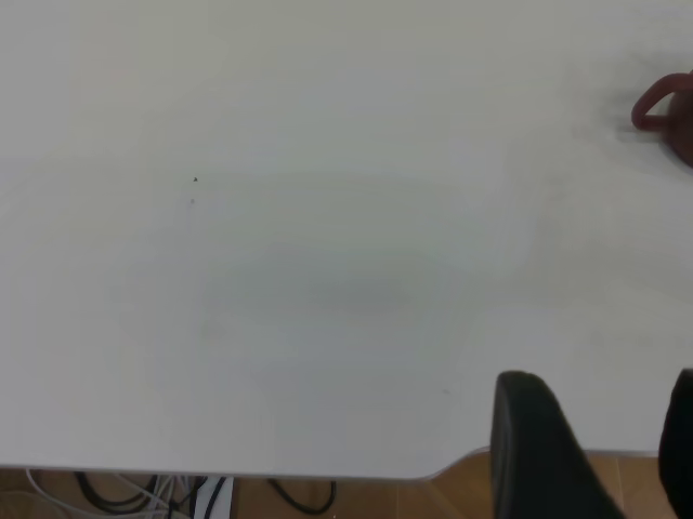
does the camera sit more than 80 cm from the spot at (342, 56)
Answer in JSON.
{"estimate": false}

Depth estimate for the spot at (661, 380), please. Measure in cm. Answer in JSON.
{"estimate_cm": 47.2}

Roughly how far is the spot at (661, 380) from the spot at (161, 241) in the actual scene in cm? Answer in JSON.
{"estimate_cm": 37.8}

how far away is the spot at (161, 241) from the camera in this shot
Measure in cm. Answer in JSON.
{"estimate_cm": 50.8}

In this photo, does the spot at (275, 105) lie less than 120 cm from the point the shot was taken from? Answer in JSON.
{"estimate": true}

